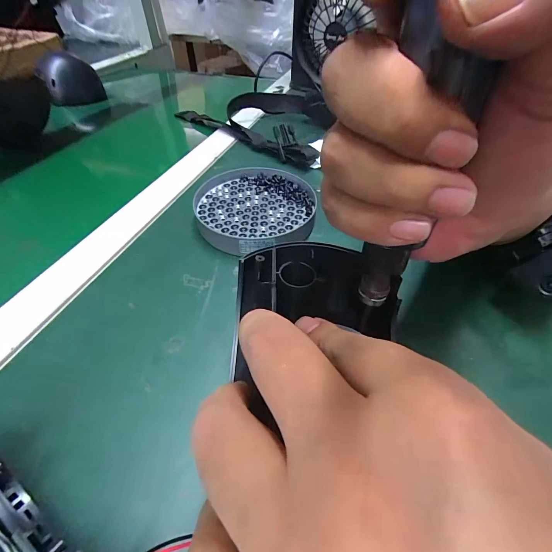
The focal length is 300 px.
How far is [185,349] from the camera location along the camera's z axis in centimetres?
20.1

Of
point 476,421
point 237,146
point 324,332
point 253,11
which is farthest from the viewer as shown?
point 253,11

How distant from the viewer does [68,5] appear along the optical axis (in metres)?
0.763

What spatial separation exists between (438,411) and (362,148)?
3.07 inches

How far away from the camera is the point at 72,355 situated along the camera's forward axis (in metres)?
0.198

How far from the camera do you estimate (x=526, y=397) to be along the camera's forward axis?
0.181 metres

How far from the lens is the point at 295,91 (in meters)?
0.564

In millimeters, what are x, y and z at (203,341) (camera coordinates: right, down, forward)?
(-49, 45, 205)

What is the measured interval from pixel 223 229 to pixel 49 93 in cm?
46.2

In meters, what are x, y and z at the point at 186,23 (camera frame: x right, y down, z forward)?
(-0.238, -0.672, 0.801)

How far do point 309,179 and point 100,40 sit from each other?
0.816 metres

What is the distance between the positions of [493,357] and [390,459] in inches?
7.18

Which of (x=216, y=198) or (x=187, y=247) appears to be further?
(x=216, y=198)

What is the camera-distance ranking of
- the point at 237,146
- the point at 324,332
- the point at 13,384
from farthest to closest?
1. the point at 237,146
2. the point at 13,384
3. the point at 324,332

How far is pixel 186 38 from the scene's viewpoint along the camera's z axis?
865 millimetres

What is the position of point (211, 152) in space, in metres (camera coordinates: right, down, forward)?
(-0.085, -0.164, 0.398)

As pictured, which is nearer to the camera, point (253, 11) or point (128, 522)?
point (128, 522)

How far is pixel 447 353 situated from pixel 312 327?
11.8 centimetres

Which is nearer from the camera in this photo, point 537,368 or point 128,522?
point 128,522

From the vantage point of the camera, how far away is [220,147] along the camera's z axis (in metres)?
0.400

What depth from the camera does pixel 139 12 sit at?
0.716 meters

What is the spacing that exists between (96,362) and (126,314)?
0.037 m

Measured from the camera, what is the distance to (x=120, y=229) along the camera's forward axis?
0.916 ft
